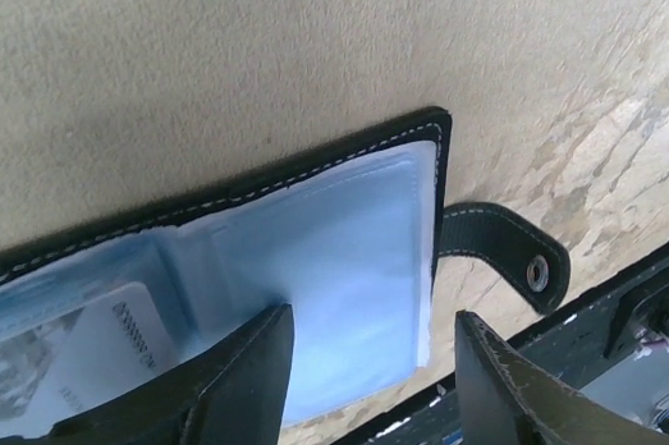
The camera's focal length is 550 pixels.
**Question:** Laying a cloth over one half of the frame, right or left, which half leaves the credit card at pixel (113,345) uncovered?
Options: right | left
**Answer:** right

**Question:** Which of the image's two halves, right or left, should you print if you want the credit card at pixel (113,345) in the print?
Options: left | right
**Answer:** left

